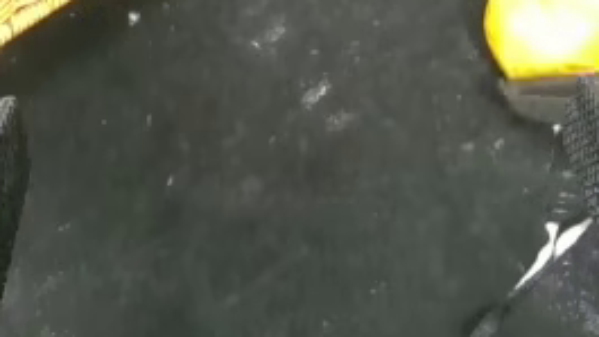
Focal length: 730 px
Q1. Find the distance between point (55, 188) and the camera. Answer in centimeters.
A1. Roughly 29.2 centimeters from the viewpoint.

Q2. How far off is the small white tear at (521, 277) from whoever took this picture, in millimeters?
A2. It's about 303 millimeters away.

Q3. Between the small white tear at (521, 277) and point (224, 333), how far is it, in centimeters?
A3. Approximately 12.1 centimeters.

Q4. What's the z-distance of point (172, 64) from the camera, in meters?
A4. Around 0.320 meters.

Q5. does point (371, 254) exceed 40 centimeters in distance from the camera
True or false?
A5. false

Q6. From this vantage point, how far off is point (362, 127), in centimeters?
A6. It's 32.0 centimeters away.

